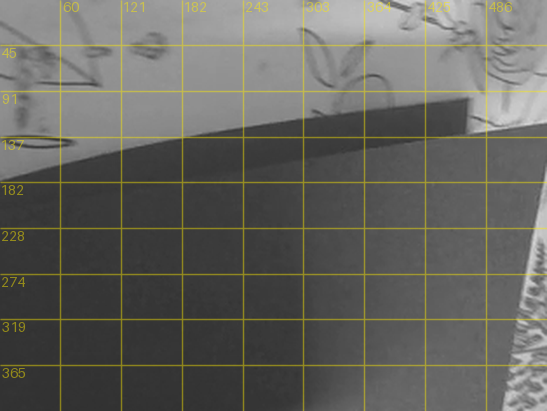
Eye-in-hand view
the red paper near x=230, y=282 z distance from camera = 0.085 metres
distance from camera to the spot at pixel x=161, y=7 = 0.084 metres
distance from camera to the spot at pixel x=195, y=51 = 0.089 metres
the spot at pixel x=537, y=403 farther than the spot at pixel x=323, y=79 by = 0.075 metres
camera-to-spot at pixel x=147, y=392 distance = 0.084 metres
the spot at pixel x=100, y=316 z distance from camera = 0.079 metres
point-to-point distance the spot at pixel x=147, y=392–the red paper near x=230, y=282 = 0.017 metres
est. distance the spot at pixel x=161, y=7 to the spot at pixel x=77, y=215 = 0.028 metres
